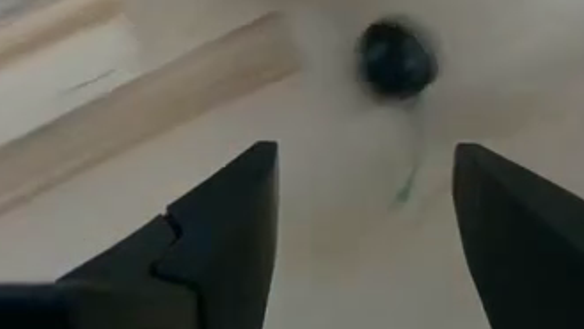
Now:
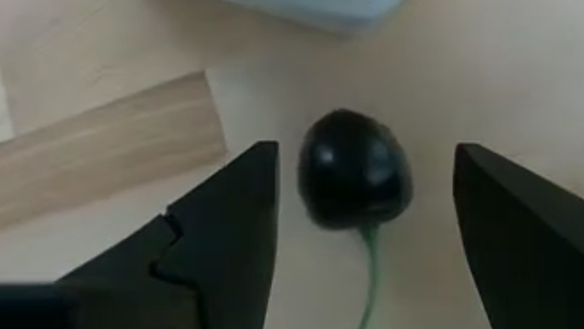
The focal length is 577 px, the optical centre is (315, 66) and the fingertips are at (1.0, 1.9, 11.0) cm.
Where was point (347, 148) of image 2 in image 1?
[385, 48]
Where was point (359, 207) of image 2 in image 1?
[396, 89]
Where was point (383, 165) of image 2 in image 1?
[413, 54]
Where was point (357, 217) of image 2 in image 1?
[396, 94]
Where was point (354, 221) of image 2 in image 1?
[394, 97]
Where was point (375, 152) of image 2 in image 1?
[407, 46]
